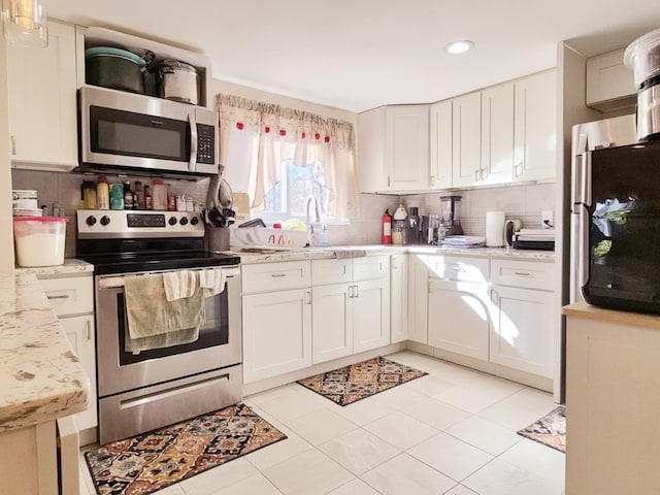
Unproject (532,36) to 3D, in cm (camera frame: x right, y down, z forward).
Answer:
(117, -122, 241)

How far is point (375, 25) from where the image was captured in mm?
2268

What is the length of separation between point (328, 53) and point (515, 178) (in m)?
1.61

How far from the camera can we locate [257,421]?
233 centimetres

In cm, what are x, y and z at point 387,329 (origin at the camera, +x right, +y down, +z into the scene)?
(47, 67, 338)

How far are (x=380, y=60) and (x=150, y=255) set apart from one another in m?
1.94

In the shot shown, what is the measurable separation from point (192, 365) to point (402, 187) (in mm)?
2320

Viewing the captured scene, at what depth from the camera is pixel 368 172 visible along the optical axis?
12.8 ft

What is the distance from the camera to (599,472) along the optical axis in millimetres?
1256

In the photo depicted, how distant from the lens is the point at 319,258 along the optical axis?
291 centimetres

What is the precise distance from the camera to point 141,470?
1.87 meters

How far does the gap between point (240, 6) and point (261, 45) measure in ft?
1.49

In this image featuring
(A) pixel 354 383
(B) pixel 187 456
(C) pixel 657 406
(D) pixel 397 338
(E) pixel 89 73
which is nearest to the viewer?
(C) pixel 657 406

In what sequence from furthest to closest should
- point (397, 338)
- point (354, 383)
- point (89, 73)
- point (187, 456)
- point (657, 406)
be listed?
point (397, 338) → point (354, 383) → point (89, 73) → point (187, 456) → point (657, 406)

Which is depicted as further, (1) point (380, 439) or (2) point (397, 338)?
(2) point (397, 338)

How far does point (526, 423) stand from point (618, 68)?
2170 millimetres

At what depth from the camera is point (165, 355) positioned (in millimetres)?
2264

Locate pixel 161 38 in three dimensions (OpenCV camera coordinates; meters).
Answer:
(-0.99, -1.22, 2.44)

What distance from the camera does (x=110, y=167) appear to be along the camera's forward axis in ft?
7.92

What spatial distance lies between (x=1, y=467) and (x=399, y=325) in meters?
3.17

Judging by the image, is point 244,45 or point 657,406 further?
point 244,45

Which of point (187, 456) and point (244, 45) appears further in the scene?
point (244, 45)

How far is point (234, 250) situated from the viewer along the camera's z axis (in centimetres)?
301
